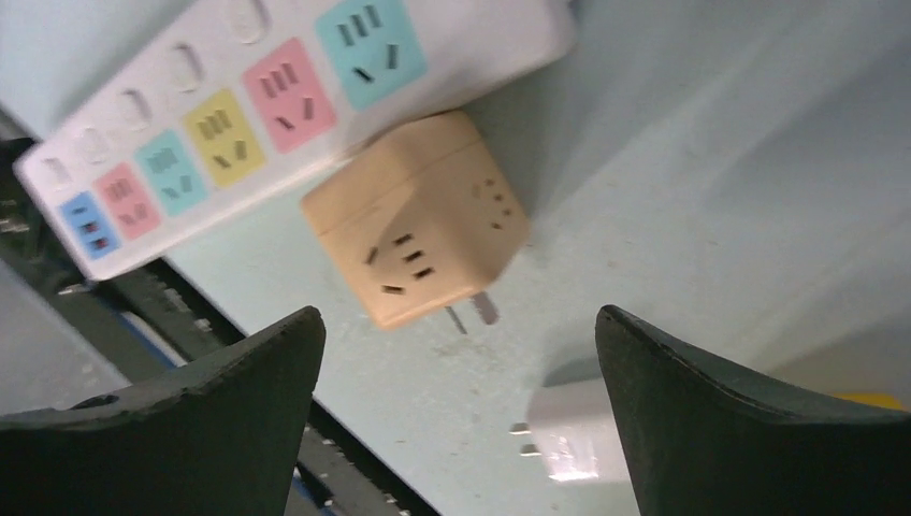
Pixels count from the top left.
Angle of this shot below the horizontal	58 degrees
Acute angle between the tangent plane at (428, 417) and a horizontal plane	0 degrees
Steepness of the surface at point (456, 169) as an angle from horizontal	84 degrees
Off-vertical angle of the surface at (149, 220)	88 degrees
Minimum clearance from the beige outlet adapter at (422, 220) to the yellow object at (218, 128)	5 cm
